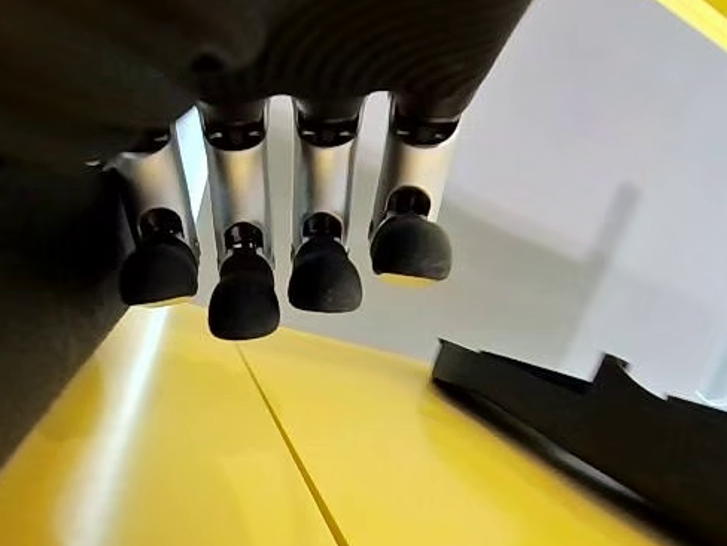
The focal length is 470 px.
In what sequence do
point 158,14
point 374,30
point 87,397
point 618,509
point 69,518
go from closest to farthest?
point 158,14
point 374,30
point 69,518
point 87,397
point 618,509

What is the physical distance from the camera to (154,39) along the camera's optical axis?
0.176 ft

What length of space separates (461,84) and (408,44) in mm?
18

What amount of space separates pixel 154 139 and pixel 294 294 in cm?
5.5

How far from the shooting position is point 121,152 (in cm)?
8.7

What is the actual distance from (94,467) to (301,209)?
99 mm

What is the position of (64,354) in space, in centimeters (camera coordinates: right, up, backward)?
(-6.8, -1.8, -9.8)

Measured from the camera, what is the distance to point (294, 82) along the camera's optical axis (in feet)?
0.264

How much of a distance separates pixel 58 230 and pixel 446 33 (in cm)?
7.4

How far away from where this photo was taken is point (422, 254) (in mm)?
121

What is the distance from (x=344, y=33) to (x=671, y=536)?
0.967 feet

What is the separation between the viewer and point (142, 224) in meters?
0.109

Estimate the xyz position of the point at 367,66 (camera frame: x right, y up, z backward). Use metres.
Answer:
(0.000, 0.033, -0.080)

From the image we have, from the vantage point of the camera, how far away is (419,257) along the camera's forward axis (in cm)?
12.1

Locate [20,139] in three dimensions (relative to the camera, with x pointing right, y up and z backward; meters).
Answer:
(-0.045, 0.018, -0.059)

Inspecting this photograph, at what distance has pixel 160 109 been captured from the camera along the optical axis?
0.066 m

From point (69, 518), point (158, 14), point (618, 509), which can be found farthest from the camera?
point (618, 509)

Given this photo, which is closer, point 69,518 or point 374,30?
point 374,30

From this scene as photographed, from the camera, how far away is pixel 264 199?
0.440 feet

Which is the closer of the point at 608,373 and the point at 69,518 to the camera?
the point at 69,518

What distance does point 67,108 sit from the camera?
57mm

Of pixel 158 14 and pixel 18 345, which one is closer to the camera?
pixel 158 14
